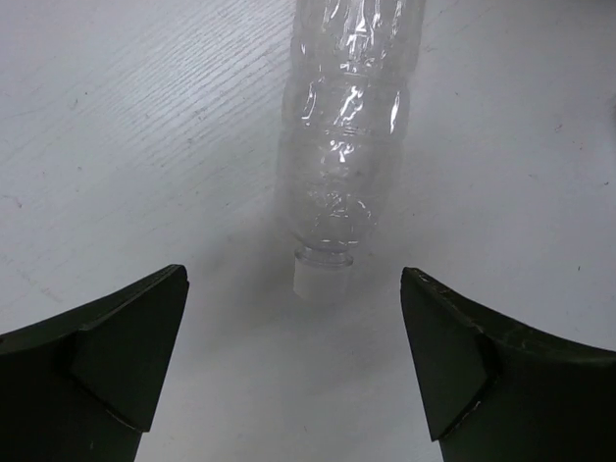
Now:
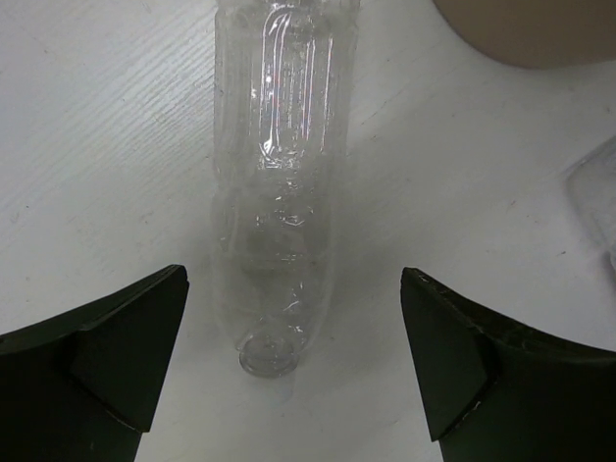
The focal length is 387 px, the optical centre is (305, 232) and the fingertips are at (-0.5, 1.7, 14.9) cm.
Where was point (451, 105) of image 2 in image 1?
[506, 21]
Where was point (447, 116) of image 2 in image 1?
[501, 32]
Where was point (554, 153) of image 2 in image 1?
[605, 78]
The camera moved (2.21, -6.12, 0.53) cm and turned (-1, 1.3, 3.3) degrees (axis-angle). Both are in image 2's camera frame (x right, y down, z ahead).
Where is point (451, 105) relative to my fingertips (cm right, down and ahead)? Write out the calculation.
Match in image 1: (506, 21)
Lens distortion: small
Corrected for the turn = (506, 21) rotated by (1, -1.3, -3.3) degrees = (484, 4)
Disparity in y = 4 - 105 = -101 px
Pixels from centre = 4 - 232 = -228 px
Depth = (focal length × move down - pixels from centre × move ahead) / disparity = (387 × (-6.12) - (-228) × 0.53) / (-101) = (-2368.44 - (-120.84)) / (-101) = -2247.6 / (-101) = 22.3 cm
Right of the camera = (x - centre x) × depth / focal length = (451 - 305) × 22.3 / 387 = 8.4 cm
Down from the camera = (y - centre y) × depth / focal length = (105 - 232) × 22.3 / 387 = -7.3 cm
Offset = (right, down, depth) - fingertips = (8.4, -7.3, 22.3) - (-0.5, 1.7, 14.9) = (8.9, -9.0, 7.4) cm
Between the fingers? no
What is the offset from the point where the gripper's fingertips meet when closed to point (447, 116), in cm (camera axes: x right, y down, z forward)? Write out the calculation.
Match in image 1: (501, 32)
Lens distortion: small
Corrected for the turn = (501, 32) rotated by (1, -1.3, -3.3) degrees = (480, 15)
Disparity in y = 15 - 116 = -101 px
Pixels from centre = 15 - 232 = -217 px
Depth = (focal length × move down - pixels from centre × move ahead) / disparity = (387 × (-6.12) - (-217) × 0.53) / (-101) = (-2368.44 - (-115.01)) / (-101) = -2253.43 / (-101) = 22.3 cm
Right of the camera = (x - centre x) × depth / focal length = (447 - 305) × 22.3 / 387 = 8.2 cm
Down from the camera = (y - centre y) × depth / focal length = (116 - 232) × 22.3 / 387 = -6.7 cm
Offset = (right, down, depth) - fingertips = (8.2, -6.7, 22.3) - (-0.5, 1.7, 14.9) = (8.7, -8.4, 7.4) cm
Between the fingers? no
